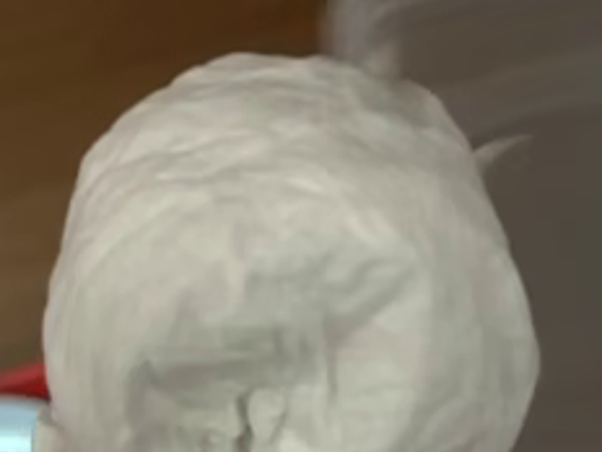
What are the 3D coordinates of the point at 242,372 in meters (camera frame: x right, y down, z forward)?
(-0.006, 0.014, 0.079)

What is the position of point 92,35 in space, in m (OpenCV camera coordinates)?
(-0.079, -0.071, 0.313)

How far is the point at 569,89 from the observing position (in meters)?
0.279

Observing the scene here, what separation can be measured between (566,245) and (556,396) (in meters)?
0.046

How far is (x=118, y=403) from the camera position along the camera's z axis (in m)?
0.081

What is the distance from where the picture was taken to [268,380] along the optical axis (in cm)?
7.9

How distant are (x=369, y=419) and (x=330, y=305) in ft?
0.037

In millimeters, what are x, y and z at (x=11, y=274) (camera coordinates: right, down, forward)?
(-104, 17, 293)

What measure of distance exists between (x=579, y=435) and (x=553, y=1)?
141 millimetres

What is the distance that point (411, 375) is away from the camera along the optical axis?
0.258ft

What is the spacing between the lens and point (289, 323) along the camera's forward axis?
0.258 feet

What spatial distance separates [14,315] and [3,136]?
0.068m

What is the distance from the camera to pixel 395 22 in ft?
0.972

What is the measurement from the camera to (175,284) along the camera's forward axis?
8.1 centimetres

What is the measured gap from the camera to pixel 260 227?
81 millimetres

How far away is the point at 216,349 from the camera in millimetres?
78
